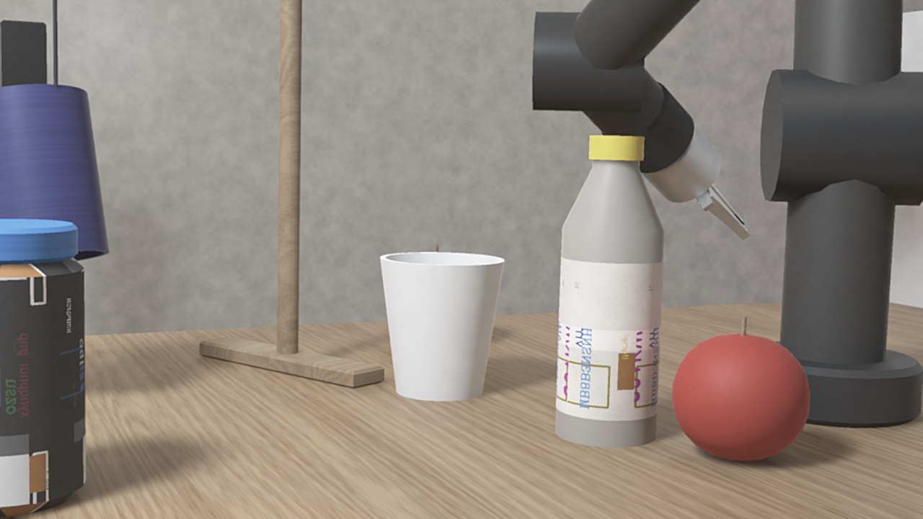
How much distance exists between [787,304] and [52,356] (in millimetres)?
446

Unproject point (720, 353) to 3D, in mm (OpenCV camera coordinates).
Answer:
(134, 48, 588)

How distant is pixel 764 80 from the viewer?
420.3 cm

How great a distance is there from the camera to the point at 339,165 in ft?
12.602

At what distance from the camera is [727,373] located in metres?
0.580

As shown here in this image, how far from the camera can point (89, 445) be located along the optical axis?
23.73 inches

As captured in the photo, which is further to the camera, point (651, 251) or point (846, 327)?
point (846, 327)

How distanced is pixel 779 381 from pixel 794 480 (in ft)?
0.162

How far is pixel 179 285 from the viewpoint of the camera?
12.304ft

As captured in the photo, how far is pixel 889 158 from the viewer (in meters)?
0.676

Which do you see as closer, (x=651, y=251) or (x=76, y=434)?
(x=76, y=434)

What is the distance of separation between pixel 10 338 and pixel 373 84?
11.237 feet

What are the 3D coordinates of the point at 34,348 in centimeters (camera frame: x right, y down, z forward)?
(-18.0, 3.8, 48.1)

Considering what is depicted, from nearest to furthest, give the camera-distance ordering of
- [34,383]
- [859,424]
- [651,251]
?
1. [34,383]
2. [651,251]
3. [859,424]

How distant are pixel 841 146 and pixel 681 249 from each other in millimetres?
3562

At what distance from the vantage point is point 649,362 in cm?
62.7

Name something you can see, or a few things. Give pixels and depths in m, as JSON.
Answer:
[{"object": "cup", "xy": [440, 321], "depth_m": 0.713}]

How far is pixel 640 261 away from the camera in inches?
24.27
